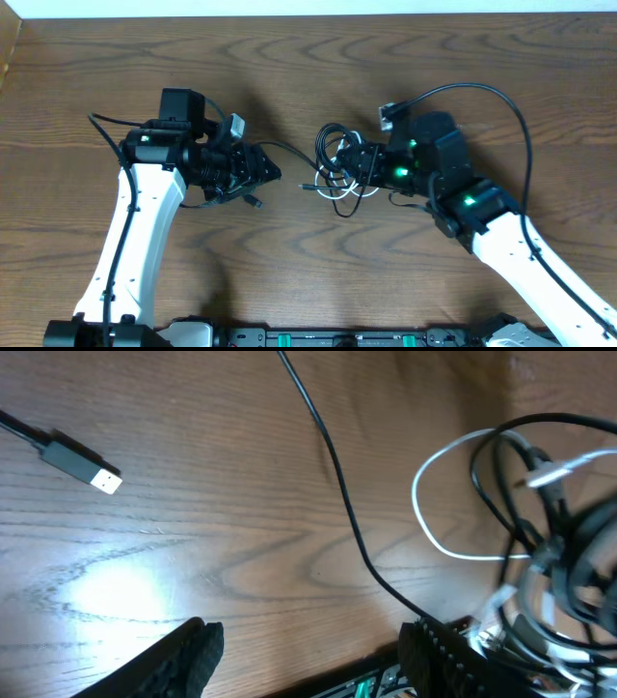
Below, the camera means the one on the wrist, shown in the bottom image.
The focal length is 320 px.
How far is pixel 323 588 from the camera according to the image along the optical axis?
1.164 ft

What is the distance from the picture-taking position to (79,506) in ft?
0.651

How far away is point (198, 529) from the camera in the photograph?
0.248 meters

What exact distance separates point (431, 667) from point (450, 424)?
1.200 feet

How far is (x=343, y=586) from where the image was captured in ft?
1.225

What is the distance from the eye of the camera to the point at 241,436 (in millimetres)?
241

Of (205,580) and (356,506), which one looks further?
(356,506)

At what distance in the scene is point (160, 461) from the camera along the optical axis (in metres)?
0.216

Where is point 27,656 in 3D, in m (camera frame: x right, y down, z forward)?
(-0.186, 0.087, 0.212)

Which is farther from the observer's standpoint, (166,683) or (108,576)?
(108,576)

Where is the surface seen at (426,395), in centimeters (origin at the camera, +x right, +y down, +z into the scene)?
(12.6, -13.8, 33.9)

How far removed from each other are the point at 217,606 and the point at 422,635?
0.752 feet

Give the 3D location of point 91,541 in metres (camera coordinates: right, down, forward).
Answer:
(-0.143, 0.011, 0.209)

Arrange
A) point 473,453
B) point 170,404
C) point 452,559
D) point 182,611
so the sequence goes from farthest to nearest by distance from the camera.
point 452,559 > point 473,453 > point 182,611 > point 170,404

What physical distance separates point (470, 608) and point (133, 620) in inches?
23.50

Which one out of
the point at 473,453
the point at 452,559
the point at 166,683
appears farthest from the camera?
the point at 452,559

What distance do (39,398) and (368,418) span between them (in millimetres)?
245

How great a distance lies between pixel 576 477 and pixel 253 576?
796mm

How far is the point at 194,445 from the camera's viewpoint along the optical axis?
0.224 metres

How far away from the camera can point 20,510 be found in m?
0.183

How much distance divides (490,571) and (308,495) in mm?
492

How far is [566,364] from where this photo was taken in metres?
0.495

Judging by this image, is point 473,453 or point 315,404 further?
point 473,453
